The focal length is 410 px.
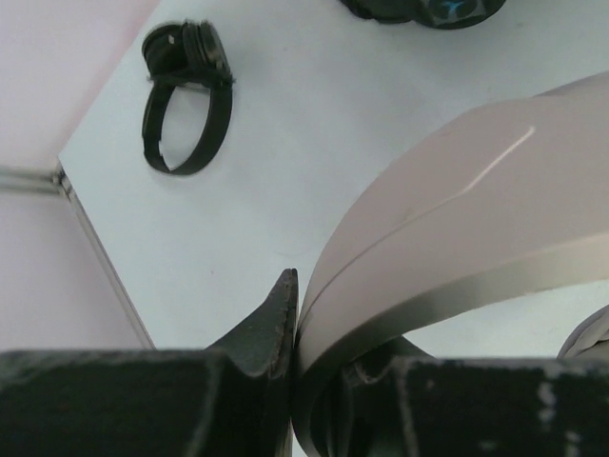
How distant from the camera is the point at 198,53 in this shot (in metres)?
0.431

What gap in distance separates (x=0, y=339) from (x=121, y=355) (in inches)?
23.38

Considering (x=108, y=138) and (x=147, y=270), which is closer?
(x=147, y=270)

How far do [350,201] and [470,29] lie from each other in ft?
0.618

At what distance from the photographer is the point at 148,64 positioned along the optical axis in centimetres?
47.0

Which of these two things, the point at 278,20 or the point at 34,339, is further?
the point at 34,339

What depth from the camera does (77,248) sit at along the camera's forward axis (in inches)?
26.26

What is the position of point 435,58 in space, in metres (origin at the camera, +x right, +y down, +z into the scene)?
(0.121, -0.156, 0.370)

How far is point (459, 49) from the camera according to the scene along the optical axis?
0.359 metres

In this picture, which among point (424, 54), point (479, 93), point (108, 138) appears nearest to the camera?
point (479, 93)

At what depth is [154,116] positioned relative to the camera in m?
0.535

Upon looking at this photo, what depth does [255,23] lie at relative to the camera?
47.1cm

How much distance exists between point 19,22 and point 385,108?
44.2 cm

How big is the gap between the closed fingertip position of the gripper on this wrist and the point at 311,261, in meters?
0.283

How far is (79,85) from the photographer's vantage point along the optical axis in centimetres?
59.6

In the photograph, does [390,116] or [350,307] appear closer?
[350,307]

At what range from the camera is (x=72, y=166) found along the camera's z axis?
64.5cm

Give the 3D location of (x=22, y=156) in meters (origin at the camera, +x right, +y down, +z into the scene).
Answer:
(-0.429, -0.110, 0.639)

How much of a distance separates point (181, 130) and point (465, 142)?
50.1 centimetres

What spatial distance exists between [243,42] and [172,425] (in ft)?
1.670

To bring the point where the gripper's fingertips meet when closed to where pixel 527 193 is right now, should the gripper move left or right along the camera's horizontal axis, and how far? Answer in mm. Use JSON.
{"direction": "right", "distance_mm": 29}

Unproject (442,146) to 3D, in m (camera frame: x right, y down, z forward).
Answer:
(0.028, -0.016, 0.080)

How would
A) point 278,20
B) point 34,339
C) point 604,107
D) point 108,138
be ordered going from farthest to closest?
point 108,138 → point 34,339 → point 278,20 → point 604,107

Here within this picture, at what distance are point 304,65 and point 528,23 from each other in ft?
0.706

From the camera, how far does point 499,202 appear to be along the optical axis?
0.062 meters

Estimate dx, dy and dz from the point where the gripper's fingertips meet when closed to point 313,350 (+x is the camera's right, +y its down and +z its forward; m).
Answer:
(-0.003, 0.006, -0.068)

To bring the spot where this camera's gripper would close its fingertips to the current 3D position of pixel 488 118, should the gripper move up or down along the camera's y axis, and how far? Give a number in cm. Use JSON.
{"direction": "up", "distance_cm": 3.9}
